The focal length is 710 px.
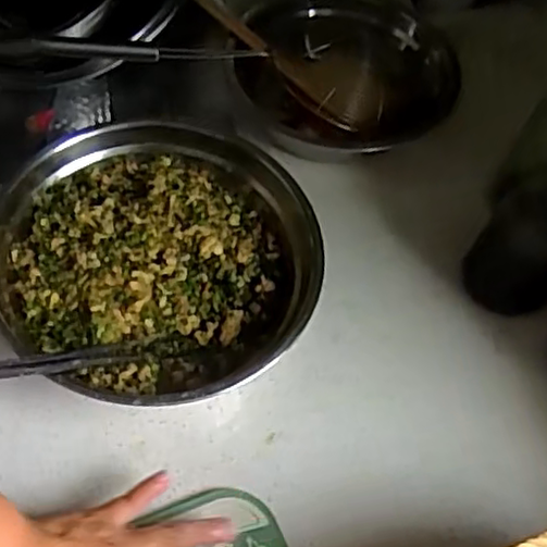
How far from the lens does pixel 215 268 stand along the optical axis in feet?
1.91

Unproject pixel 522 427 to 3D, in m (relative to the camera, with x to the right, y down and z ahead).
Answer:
(0.193, 0.124, 0.611)

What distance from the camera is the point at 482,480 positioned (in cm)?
57.8

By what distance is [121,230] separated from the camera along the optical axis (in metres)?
0.56

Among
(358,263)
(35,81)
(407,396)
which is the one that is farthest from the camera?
(35,81)

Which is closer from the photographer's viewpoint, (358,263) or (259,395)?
(259,395)

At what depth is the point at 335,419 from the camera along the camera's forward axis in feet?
1.93

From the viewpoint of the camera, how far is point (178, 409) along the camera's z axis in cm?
56.4

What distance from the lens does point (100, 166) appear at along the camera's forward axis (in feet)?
2.08

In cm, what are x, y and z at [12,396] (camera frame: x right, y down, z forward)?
(-21.2, 10.0, 54.4)

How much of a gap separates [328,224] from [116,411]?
270mm

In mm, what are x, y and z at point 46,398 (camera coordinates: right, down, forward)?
(-185, 102, 549)

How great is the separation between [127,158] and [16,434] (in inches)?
10.56

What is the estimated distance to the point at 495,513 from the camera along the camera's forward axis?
56.3cm

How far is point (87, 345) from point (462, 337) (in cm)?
32.6

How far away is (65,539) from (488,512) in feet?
1.03

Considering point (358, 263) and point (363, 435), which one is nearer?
point (363, 435)

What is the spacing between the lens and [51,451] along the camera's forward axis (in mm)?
533

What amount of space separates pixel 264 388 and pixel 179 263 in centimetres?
12.3

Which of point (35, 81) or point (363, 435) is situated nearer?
point (363, 435)

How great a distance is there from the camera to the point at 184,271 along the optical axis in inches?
22.71

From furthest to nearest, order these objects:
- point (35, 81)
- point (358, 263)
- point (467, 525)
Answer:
point (35, 81) → point (358, 263) → point (467, 525)

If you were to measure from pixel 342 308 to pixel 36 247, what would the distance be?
272 mm
